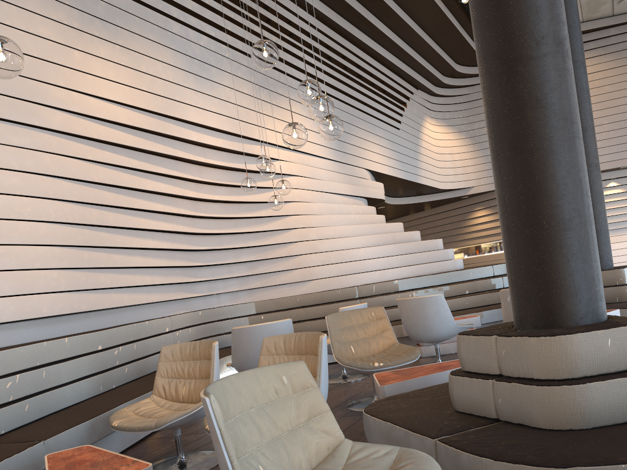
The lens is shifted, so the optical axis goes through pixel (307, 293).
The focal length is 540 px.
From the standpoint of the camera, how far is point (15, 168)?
3.90m

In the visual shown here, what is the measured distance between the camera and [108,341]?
4730mm

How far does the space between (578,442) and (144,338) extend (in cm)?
434

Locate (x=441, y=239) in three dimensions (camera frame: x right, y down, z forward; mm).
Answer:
(2123, -853, 8558)

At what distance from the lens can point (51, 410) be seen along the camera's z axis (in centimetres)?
389

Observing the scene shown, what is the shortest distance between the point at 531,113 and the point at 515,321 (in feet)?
2.91

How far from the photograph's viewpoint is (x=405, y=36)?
10.7 m

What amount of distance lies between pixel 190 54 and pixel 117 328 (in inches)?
118

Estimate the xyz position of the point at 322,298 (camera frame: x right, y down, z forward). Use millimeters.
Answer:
(206, 68, 7356)

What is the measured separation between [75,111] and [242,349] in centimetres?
240

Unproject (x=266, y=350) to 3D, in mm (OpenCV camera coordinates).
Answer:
(-250, 349, 3271)

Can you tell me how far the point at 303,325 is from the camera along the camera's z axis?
7116 millimetres

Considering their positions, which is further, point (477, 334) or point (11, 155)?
point (11, 155)

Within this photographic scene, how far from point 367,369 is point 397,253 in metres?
4.32

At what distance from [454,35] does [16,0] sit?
9597mm

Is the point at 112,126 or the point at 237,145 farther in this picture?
the point at 237,145

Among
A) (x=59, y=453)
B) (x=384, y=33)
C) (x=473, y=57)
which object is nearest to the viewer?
(x=59, y=453)

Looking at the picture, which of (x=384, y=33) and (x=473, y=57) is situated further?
(x=473, y=57)

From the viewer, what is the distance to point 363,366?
4023mm

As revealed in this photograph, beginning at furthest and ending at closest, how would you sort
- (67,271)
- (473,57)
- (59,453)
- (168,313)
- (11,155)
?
(473,57)
(168,313)
(67,271)
(11,155)
(59,453)

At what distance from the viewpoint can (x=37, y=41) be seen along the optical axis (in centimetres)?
416

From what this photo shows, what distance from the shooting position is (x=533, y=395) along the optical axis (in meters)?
2.08

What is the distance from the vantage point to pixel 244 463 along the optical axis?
173cm
